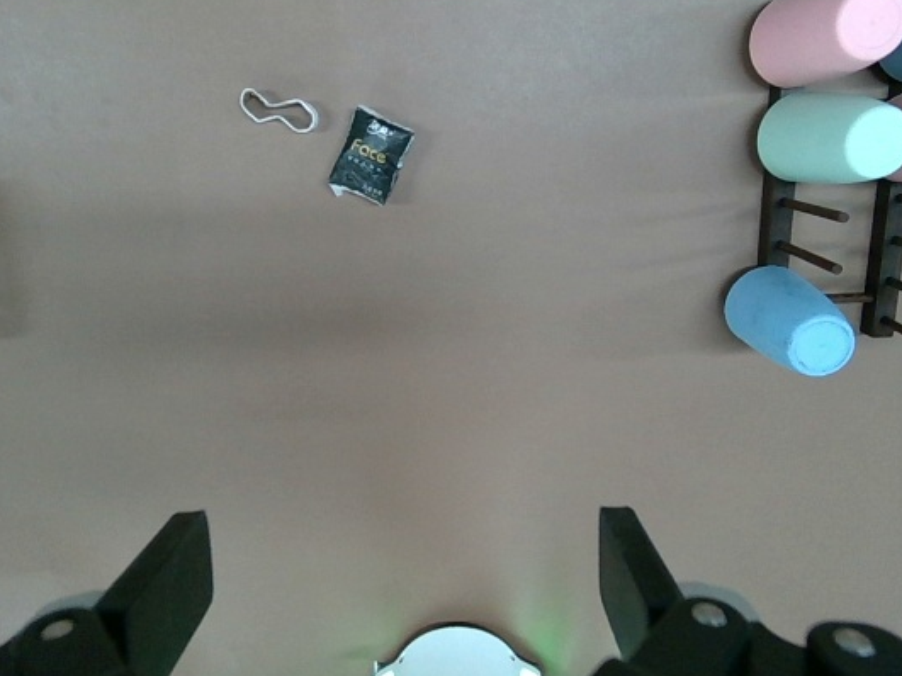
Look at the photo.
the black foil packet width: 5.4 cm
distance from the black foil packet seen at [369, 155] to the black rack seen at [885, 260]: 48.7 cm
